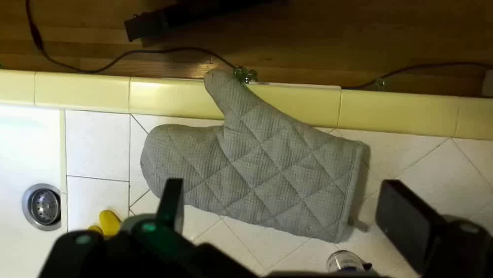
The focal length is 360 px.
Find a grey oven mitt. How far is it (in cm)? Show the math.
Pixel: (269, 171)
Opposite edges: (161, 125), (356, 183)
Apparent span = √((356 − 161)² + (183 − 125)²) = 203 px
True span ≈ 27.9 cm
Depth = focal length × true span / apparent span = 360 × 27.9 / 203 = 49.5 cm
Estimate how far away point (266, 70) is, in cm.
133.8
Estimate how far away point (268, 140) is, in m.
0.492
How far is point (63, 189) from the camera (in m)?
0.604
